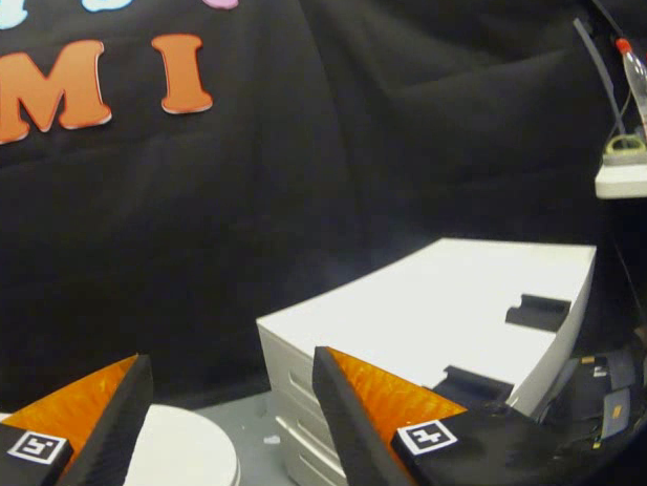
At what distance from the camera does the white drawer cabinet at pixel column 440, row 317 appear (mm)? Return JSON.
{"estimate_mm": 476}

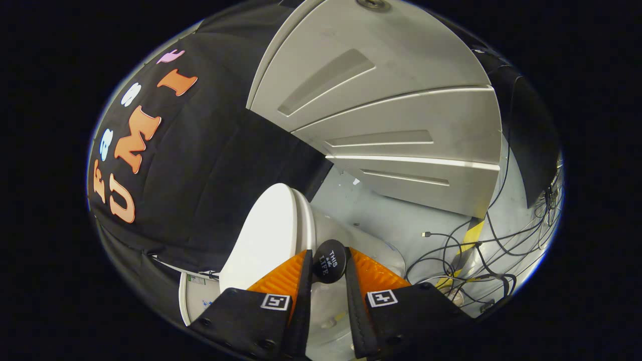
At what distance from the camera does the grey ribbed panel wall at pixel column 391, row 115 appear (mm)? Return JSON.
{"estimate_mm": 178}

